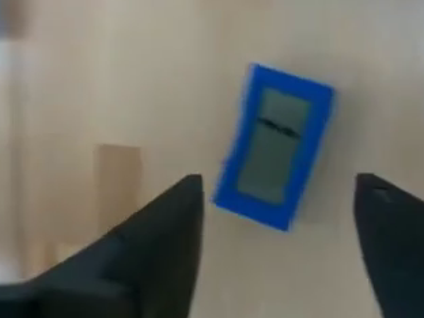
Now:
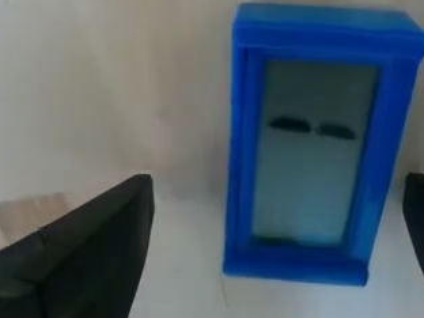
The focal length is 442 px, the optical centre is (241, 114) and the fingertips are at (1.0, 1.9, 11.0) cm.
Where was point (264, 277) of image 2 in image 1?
[236, 213]
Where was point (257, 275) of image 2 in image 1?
[233, 211]
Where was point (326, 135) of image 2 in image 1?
[284, 133]
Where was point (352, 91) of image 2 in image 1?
[299, 112]
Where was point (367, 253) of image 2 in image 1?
[292, 212]
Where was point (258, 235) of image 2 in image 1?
[239, 191]
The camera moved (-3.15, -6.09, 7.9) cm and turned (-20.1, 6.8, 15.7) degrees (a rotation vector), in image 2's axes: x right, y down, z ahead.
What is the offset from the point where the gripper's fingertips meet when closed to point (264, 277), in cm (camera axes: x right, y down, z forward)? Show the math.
Same point in image 1: (236, 213)
Lens distortion: small
With the camera's turn undone = (236, 213) rotated by (20.1, -6.8, -15.7) degrees = (189, 63)
Parallax in y = 63 - 277 = -214 px
Pixels from centre = 63 - 114 = -51 px
Depth = (focal length × move down - pixels from centre × move ahead) / parallax = (442 × (-6.09) - (-51) × 7.9) / (-214) = (-2691.78 - (-402.9)) / (-214) = -2288.88 / (-214) = 10.7 cm
Right of the camera = (x - centre x) × depth / focal length = (264 - 241) × 10.7 / 442 = 0.6 cm
Down from the camera = (y - centre y) × depth / focal length = (277 - 114) × 10.7 / 442 = 3.9 cm
Offset = (right, down, depth) - fingertips = (0.6, 3.9, 10.7) - (1.0, 1.9, 11.0) = (-0.4, 2.0, -0.3) cm
Would the fingertips close on that exact spot? no
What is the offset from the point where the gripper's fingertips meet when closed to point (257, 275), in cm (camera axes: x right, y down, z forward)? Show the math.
Same point in image 1: (233, 211)
Lens distortion: small
With the camera's turn undone = (233, 211) rotated by (20.1, -6.8, -15.7) degrees = (186, 62)
Parallax in y = 62 - 275 = -213 px
Pixels from centre = 62 - 114 = -52 px
Depth = (focal length × move down - pixels from centre × move ahead) / parallax = (442 × (-6.09) - (-52) × 7.9) / (-213) = (-2691.78 - (-410.8)) / (-213) = -2280.98 / (-213) = 10.7 cm
Right of the camera = (x - centre x) × depth / focal length = (257 - 241) × 10.7 / 442 = 0.4 cm
Down from the camera = (y - centre y) × depth / focal length = (275 - 114) × 10.7 / 442 = 3.9 cm
Offset = (right, down, depth) - fingertips = (0.4, 3.9, 10.7) - (1.0, 1.9, 11.0) = (-0.6, 2.0, -0.3) cm
Would the fingertips close on that exact spot? no
